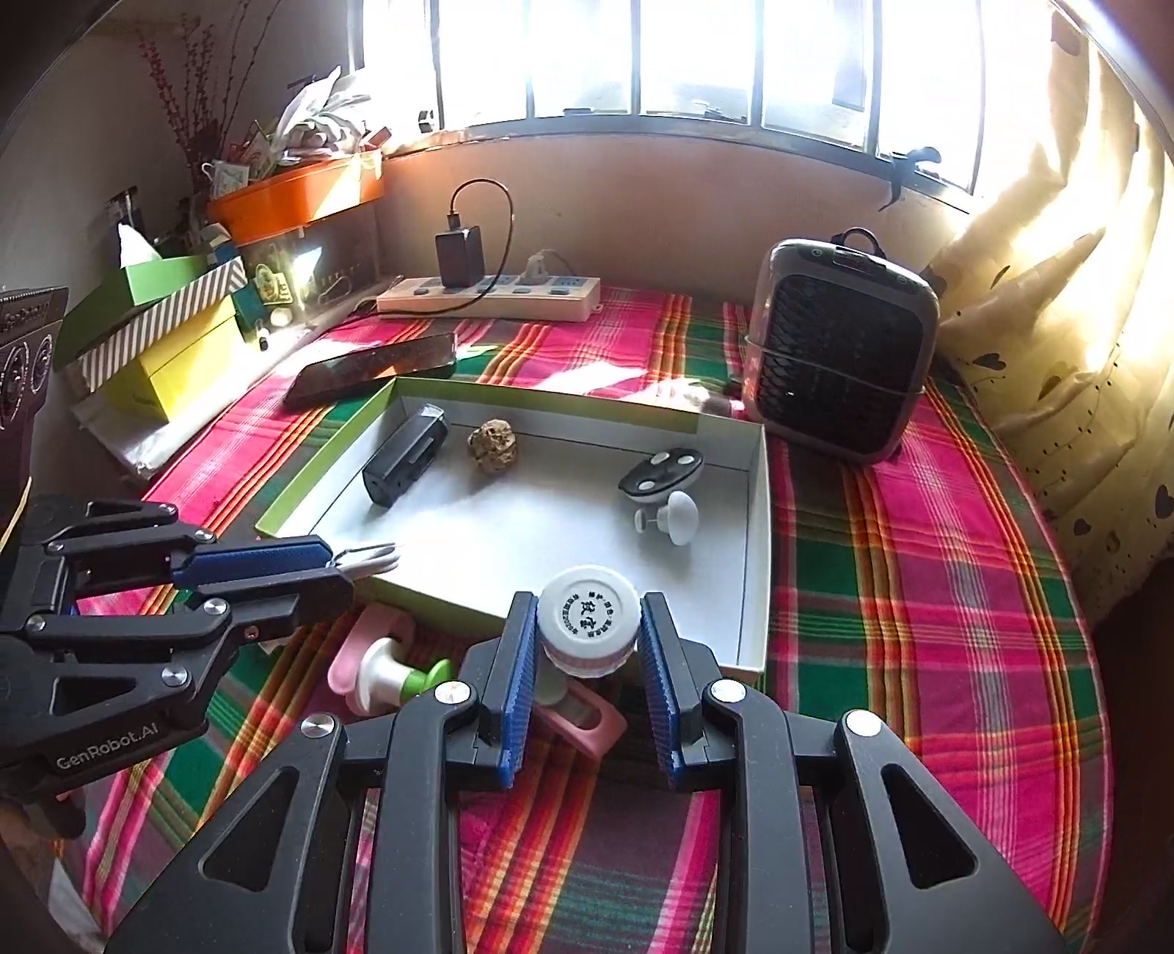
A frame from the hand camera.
The white cap @ 588,613 is roughly 1 inch across.
In terms of distance to the camera, between the white cap @ 588,613 and the tan knobbly nut @ 493,444 the larger belongs to the tan knobbly nut.
The real width of the tan knobbly nut @ 493,444 is roughly 1 inch.
Measured from the camera, the black fob @ 660,472 is 9 inches away.
The Euclidean distance from the plaid tabletop @ 916,587 to the black block @ 406,456 measures 12 inches.
